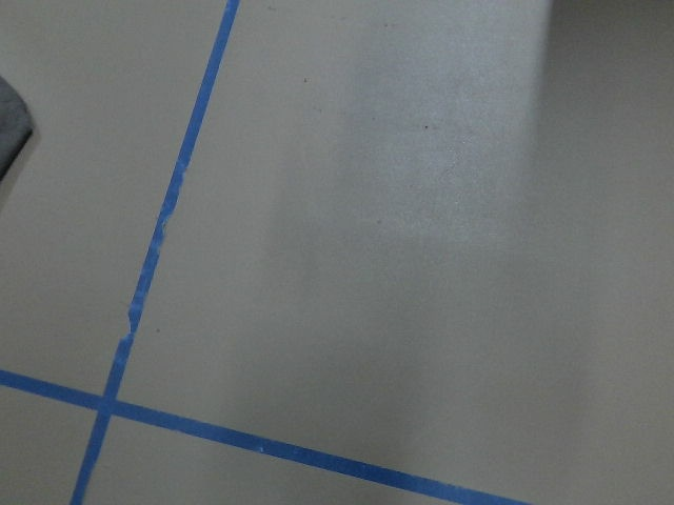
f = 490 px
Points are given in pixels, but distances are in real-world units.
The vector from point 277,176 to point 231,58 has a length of 11 cm.
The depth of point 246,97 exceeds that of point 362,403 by 6 cm.
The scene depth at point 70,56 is 40 cm.
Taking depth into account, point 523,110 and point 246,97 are 21 cm apart.
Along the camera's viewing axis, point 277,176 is 36 cm out.
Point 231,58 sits 39 cm from the camera.
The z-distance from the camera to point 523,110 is 36 cm.
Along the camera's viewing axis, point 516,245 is 34 cm out.
